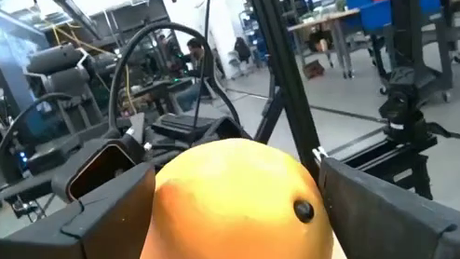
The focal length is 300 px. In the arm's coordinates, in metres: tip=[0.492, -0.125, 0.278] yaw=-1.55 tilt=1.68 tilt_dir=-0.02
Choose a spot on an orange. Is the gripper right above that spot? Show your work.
Orange: pixel (233, 212)
Where the gripper would land: (235, 170)
Gap right in the image ≈ -0.003 m
Gap up in the image ≈ -0.022 m
Image right, in the arm's axes = (cos(yaw), sin(yaw)) = (cos(-1.55), sin(-1.55)) = (0.021, -1.000)
Image up, in the arm's axes = (-sin(yaw), cos(yaw)) = (1.000, 0.021)
Move = gap right × image right + gap up × image up = -0.003 × (0.021, -1.000) + (-0.022) × (1.000, 0.021) = (-0.022, 0.003) m
Goal = tip + move = (0.492, -0.125) + (-0.022, 0.003) = (0.470, -0.122) m
Length of the move = √((-0.022)² + 0.003²) = 0.022 m
Lined up (within 0.02 m)? 0.022 ≥ 0.02, so no
